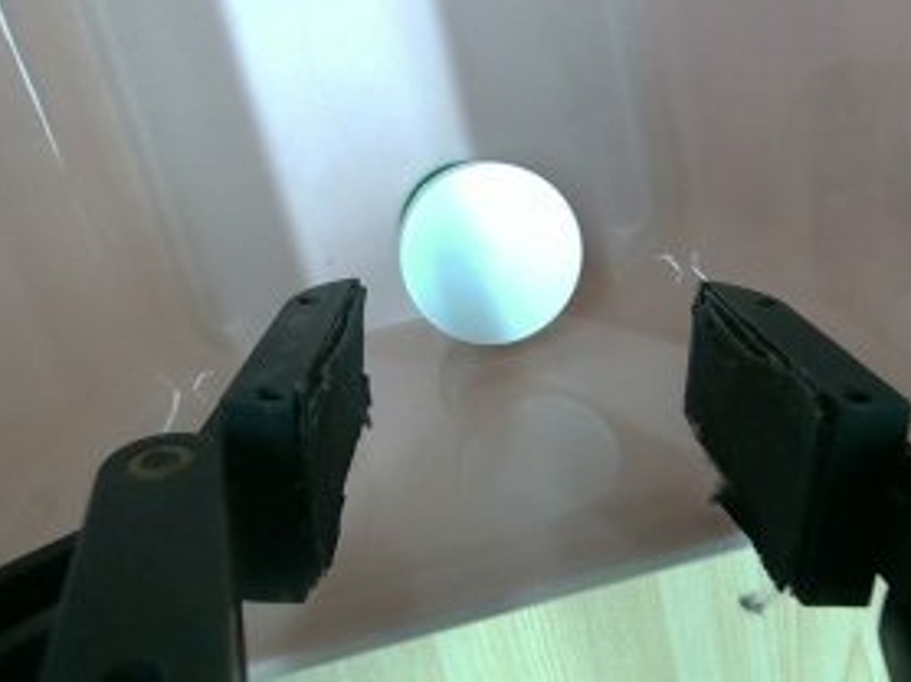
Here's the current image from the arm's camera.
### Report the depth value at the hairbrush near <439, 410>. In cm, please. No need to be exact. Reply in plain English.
This photo doesn't show any hairbrush.

